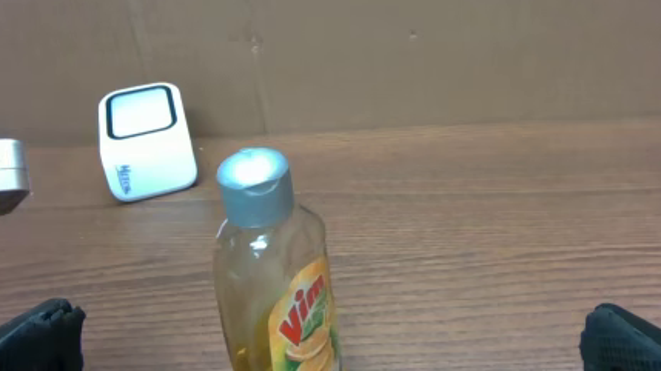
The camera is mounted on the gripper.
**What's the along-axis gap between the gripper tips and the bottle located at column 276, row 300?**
10.0cm more.

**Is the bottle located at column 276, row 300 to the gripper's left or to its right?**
That's left.

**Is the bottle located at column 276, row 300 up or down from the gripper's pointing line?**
It's down.

